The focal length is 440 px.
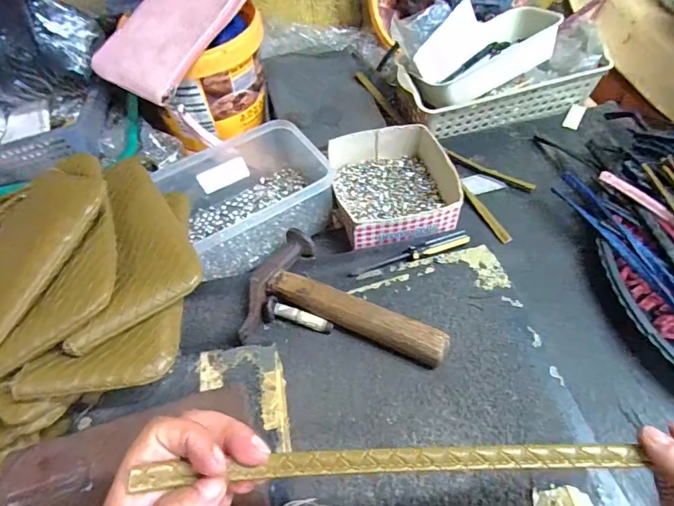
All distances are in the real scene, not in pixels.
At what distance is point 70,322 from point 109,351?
0.034 metres

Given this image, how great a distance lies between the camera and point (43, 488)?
315 mm

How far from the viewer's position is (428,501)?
0.344 metres

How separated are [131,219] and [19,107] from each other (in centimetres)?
29.7

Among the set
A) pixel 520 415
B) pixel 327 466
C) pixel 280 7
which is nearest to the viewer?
pixel 327 466

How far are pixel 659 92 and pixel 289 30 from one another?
59.1 cm

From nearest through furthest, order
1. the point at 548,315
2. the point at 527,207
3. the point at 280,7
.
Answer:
1. the point at 548,315
2. the point at 527,207
3. the point at 280,7

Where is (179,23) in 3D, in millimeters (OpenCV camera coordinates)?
(-187, -271, 526)

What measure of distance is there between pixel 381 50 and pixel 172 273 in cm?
53.8

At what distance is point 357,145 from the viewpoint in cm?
54.9

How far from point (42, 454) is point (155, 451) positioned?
0.193m

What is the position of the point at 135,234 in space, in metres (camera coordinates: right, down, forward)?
(-0.174, -0.016, 0.384)

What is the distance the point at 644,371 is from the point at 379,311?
0.260 meters

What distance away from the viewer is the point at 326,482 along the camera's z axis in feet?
1.161

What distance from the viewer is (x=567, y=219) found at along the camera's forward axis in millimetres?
520

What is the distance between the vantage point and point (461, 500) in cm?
34.4

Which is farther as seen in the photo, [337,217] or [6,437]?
[337,217]

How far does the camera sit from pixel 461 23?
0.636 metres

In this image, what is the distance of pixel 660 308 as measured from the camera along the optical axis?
0.436 meters

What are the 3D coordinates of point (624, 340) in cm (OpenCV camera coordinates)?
(28.8, 8.8, 44.4)

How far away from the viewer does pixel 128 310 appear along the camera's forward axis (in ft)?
1.086

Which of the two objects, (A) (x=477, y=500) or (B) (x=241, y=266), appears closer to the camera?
(A) (x=477, y=500)

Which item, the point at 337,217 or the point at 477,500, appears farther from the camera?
the point at 337,217
